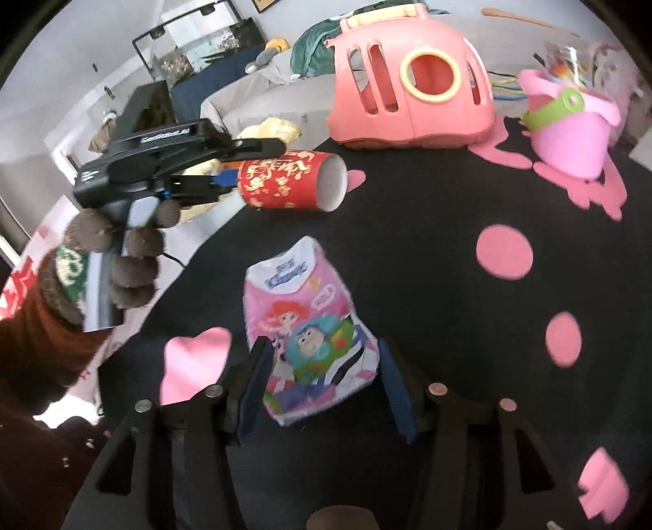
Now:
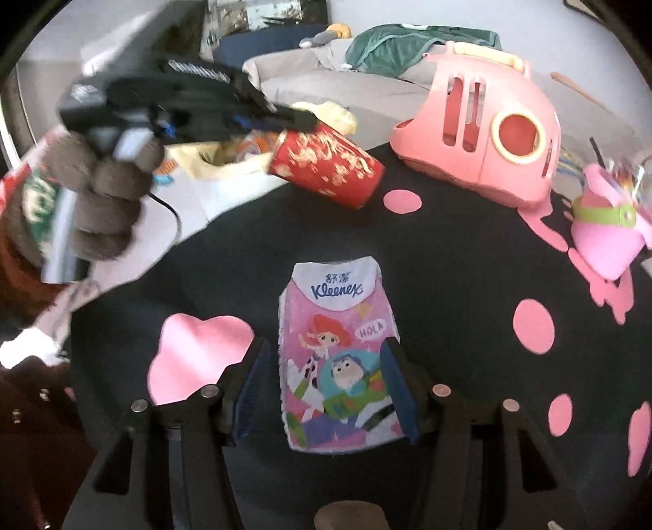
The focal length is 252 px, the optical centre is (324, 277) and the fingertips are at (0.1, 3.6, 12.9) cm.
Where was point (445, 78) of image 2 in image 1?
[344, 56]
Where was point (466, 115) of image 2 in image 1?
[375, 79]
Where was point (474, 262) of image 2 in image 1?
[423, 210]
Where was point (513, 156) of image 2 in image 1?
[436, 96]
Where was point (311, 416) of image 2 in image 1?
[283, 386]
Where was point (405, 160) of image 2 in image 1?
[345, 144]
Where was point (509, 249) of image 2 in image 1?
[462, 186]
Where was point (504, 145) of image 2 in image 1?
[422, 90]
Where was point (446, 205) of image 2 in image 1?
[391, 169]
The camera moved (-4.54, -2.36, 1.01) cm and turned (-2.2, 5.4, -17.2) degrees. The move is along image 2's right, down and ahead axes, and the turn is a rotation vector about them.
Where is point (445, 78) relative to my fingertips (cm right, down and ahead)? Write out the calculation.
In image 1: (344, 56)
Lens distortion: too large to triangulate
Depth ≈ 16.1 cm
Right of the camera ≈ 11.4 cm
Down from the camera ≈ -18.8 cm
From the fingertips = (right, down, depth) − fingertips = (11.4, -18.8, 16.1) − (0.1, 3.6, 12.9) = (11.3, -22.4, 3.2) cm
Between the fingers? no
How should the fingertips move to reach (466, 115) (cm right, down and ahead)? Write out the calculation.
In image 1: (375, 79)
Lens distortion: too large to triangulate
Depth ≈ 17.1 cm
Right of the camera ≈ 13.3 cm
Down from the camera ≈ -15.1 cm
From the fingertips = (right, down, depth) − fingertips = (13.3, -15.1, 17.1) − (0.1, 3.6, 12.9) = (13.2, -18.7, 4.2) cm
Between the fingers? no
